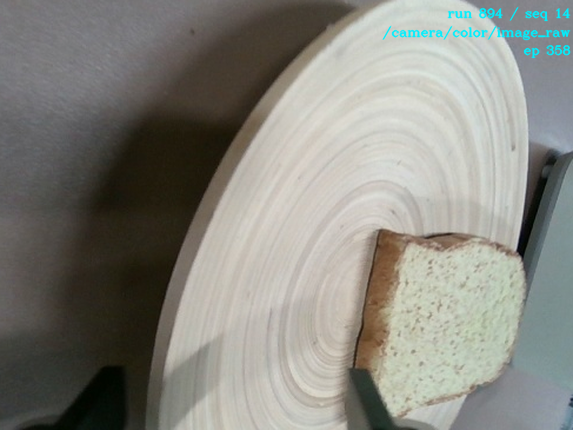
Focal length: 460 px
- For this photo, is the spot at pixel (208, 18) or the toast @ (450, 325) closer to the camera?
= spot at pixel (208, 18)
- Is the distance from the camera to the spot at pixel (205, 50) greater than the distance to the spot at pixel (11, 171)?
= yes
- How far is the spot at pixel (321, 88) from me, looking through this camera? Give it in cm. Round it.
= 16
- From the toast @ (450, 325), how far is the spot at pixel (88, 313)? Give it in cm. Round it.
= 22
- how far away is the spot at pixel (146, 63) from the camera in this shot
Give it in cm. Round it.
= 15
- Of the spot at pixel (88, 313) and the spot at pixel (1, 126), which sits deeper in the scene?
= spot at pixel (88, 313)
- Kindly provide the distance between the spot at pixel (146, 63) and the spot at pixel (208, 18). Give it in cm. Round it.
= 3
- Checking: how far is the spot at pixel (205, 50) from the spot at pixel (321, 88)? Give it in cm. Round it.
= 5
